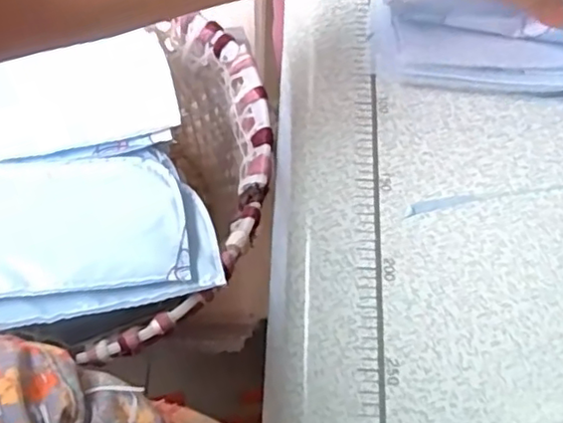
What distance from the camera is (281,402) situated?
29.0 centimetres

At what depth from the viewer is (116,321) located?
1.821 ft

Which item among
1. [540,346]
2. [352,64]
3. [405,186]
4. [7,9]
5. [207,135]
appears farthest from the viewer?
[207,135]

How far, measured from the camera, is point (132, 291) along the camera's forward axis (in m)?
0.523

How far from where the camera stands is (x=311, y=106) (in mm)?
353

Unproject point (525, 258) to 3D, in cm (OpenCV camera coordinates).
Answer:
(12.3, 2.4, 31.8)

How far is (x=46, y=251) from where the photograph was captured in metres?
0.526

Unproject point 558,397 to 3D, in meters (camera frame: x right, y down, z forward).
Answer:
(0.126, 0.085, 0.288)

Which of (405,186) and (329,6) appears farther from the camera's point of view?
(329,6)

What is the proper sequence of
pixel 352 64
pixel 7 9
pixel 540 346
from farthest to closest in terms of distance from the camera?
pixel 352 64 → pixel 540 346 → pixel 7 9

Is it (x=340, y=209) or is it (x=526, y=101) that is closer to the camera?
(x=340, y=209)

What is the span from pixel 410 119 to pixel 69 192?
33.6cm

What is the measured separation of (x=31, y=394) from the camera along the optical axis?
41.4 cm

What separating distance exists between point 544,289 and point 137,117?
40.4 cm

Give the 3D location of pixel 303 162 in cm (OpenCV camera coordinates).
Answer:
(1.2, -2.7, 34.1)

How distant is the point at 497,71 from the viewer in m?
0.349

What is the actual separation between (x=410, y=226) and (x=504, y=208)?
52mm

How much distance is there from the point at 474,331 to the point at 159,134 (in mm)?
382

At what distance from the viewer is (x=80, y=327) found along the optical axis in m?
0.544

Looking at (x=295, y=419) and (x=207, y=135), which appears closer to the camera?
(x=295, y=419)

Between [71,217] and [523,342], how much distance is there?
15.53 inches

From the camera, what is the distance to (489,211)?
0.328 m

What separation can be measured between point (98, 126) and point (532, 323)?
16.80 inches
